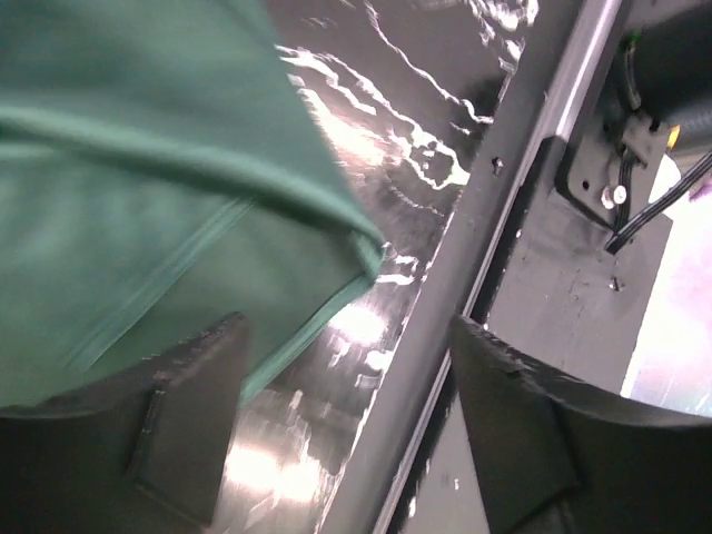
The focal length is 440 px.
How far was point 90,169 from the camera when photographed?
0.537 ft

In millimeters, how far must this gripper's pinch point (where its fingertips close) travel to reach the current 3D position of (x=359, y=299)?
59

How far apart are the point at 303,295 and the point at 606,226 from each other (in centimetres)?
19.7

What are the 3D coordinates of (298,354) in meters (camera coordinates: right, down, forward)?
(-0.027, 0.038, 0.196)

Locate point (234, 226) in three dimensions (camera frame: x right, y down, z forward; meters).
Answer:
(-0.053, -0.019, 0.185)

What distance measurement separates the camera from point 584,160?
25.2 centimetres

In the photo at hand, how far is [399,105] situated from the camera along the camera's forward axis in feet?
0.713

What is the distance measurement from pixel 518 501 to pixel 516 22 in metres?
0.254

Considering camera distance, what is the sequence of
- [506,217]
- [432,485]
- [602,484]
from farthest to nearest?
[506,217] > [432,485] > [602,484]

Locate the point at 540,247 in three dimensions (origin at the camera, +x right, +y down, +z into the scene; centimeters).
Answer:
(10.6, -1.4, 25.1)

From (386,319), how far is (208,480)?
12.1cm

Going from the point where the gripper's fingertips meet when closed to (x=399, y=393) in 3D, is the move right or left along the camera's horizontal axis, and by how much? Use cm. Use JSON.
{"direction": "right", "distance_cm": 2.3}

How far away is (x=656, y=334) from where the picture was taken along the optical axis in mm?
291

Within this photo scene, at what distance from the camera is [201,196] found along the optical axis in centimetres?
17.8

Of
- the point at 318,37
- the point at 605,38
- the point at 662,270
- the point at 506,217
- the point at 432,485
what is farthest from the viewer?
the point at 662,270

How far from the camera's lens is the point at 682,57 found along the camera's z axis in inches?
9.01

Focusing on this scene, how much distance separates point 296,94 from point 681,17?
21.5 cm

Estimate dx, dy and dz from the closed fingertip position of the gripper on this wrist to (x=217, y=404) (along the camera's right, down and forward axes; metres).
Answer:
(-0.035, 0.016, -0.035)

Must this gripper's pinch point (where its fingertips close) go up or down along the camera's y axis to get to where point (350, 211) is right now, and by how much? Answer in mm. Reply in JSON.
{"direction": "up", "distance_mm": 44}

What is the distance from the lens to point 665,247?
0.295 m

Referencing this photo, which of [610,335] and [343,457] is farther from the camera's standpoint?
[610,335]

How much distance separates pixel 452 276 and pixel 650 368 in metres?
0.171

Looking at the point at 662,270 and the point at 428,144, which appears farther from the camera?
the point at 662,270

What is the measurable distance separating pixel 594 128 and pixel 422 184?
0.389 ft

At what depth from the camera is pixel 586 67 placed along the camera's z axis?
0.262 metres

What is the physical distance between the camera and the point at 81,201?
16.2 centimetres

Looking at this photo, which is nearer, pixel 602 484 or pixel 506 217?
pixel 602 484
